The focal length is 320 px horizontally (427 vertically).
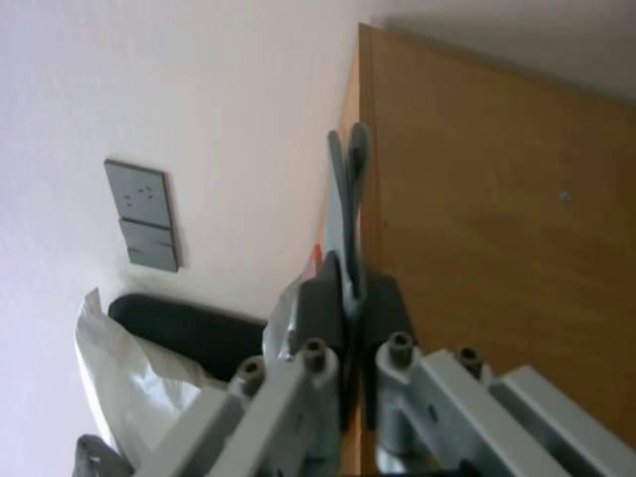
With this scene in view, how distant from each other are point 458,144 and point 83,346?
2.165 feet

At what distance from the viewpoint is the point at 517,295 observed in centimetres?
17.6

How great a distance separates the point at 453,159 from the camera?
23.0 cm

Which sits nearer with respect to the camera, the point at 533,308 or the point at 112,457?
the point at 533,308

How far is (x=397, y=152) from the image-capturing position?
0.724ft

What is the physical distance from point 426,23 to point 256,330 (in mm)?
512

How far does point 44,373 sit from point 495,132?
116.5cm

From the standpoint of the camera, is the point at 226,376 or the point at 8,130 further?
the point at 226,376

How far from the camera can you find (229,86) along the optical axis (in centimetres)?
39.0

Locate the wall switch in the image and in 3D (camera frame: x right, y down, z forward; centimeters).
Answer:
[143, 214], at (-28.5, -2.8, 52.0)

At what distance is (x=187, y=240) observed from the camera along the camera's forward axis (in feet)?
1.808

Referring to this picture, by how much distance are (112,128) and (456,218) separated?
44.8cm

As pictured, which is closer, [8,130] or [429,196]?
[429,196]

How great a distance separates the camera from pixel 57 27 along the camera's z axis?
36.5 centimetres

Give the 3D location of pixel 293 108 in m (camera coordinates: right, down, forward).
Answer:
(-0.032, -0.121, 0.400)

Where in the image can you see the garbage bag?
[285, 318]

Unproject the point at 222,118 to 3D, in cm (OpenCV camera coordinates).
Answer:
(-12.5, -11.6, 41.5)

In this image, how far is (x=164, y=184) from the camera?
0.485m

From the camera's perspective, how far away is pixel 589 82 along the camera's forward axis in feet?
1.186
